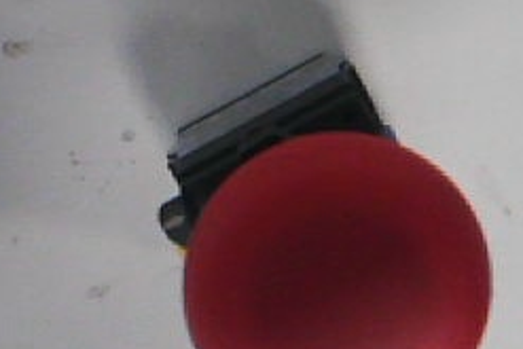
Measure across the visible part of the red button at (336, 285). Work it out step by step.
Real span ≈ 3.8 cm
Edge pixels: (185, 285), (490, 285)
Span in pixels = 490 − 185 = 305 px
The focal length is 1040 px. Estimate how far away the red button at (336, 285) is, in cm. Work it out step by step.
Distance from the camera = focal length × real span ÷ span in pixels = 1040 × 3.8 ÷ 305 = 13.0 cm
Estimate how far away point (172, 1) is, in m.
0.21
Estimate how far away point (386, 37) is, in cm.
21.0
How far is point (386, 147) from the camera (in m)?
0.13
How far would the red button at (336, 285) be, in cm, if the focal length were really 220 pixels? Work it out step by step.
Distance from the camera = focal length × real span ÷ span in pixels = 220 × 3.8 ÷ 305 = 2.7 cm
